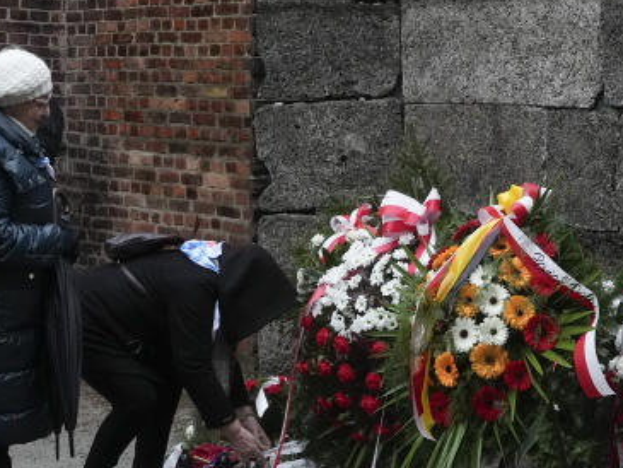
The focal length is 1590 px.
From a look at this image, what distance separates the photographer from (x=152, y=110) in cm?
1056

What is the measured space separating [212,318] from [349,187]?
2.00 meters

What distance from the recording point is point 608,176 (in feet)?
23.1

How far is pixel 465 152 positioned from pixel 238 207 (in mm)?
2588

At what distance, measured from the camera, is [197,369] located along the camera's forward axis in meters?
6.03

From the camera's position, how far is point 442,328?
5533 millimetres

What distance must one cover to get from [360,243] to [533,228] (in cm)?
75

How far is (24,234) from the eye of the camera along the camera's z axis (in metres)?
5.45

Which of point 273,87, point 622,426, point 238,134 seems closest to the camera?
point 622,426

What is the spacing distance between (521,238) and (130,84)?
5.76 metres

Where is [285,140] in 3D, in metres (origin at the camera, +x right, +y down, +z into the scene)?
(-0.13, -0.46, 7.94)

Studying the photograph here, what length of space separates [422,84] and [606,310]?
2.51 meters

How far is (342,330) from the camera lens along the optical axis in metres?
5.90

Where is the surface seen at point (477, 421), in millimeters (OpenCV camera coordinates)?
(573, 647, 5488)

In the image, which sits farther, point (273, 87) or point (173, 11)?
point (173, 11)

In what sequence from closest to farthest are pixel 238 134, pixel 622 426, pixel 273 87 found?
pixel 622 426 → pixel 273 87 → pixel 238 134

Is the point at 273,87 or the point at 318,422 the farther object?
the point at 273,87

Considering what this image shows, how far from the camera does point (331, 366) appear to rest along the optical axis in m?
5.98

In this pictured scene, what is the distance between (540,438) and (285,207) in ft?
9.36

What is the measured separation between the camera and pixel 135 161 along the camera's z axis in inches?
422

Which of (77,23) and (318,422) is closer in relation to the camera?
(318,422)

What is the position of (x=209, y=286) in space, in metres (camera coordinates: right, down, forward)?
(-0.40, 0.20, 6.13)

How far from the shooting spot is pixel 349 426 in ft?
20.0
